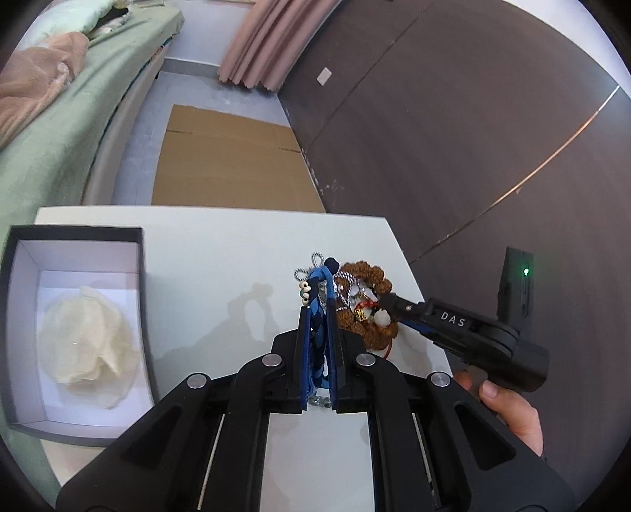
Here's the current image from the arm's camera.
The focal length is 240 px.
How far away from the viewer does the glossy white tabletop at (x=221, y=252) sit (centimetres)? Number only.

20.1

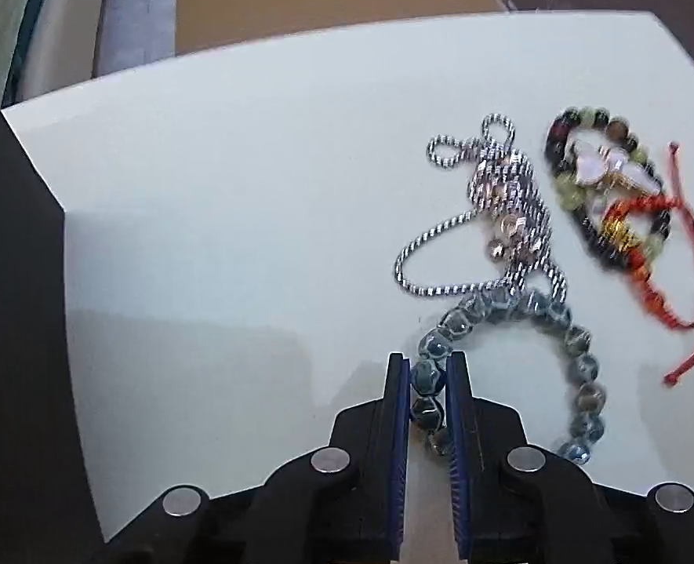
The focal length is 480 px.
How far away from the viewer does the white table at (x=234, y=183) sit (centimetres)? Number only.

16.2

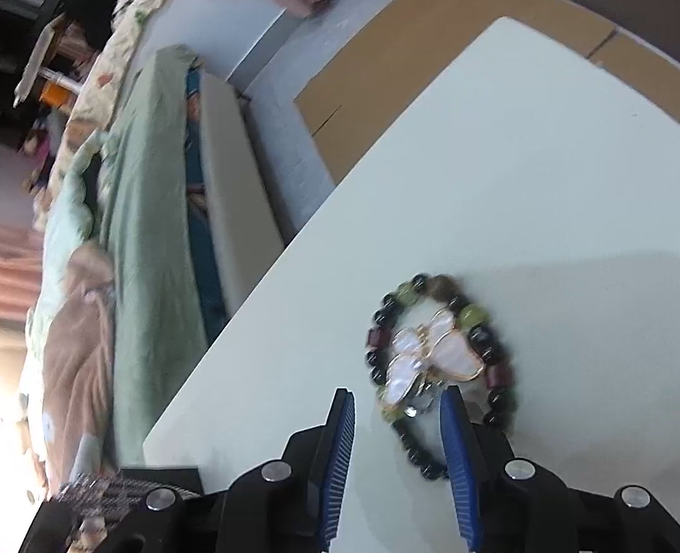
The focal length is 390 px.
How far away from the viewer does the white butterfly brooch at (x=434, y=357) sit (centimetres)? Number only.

13.2

